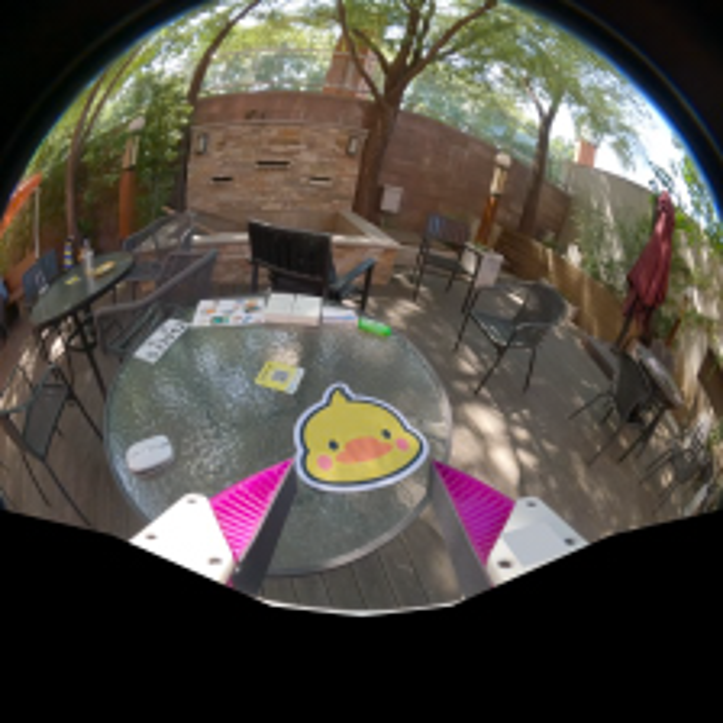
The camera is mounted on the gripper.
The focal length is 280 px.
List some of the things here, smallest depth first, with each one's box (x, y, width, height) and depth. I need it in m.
- round patio table: [103, 323, 349, 252]; 0.507 m
- white paper card: [136, 320, 51, 45]; 0.624 m
- open book: [265, 294, 58, 32]; 0.761 m
- green marker: [358, 316, 33, 20]; 0.792 m
- black metal chair: [249, 219, 125, 91]; 1.221 m
- black metal chair: [452, 281, 116, 113]; 1.672 m
- black metal chair: [123, 213, 71, 87]; 2.029 m
- black metal chair: [413, 213, 58, 87]; 2.722 m

